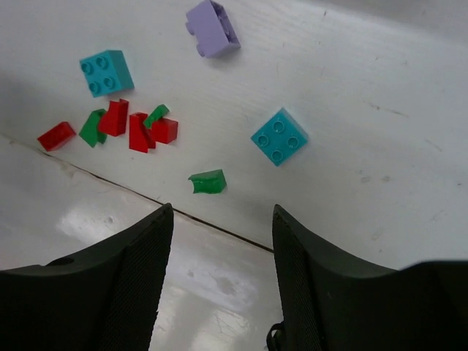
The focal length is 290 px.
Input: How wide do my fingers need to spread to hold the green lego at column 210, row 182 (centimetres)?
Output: about 2.0 cm
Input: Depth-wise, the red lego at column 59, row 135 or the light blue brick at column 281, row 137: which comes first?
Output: the light blue brick
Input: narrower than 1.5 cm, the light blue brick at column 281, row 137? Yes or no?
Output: no
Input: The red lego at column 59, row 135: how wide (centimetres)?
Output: about 1.9 cm
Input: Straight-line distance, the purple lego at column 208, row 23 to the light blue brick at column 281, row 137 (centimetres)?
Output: about 9.3 cm
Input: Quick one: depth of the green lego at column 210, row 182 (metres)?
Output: about 0.259 m
